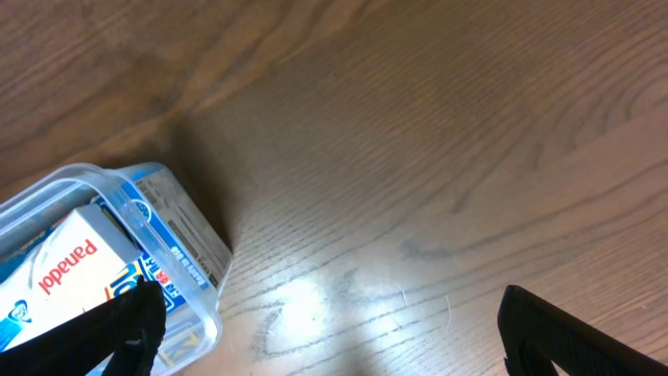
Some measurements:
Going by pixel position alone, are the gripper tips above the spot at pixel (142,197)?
No.

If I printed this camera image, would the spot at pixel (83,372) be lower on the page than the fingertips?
Yes.

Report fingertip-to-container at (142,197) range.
160 mm.

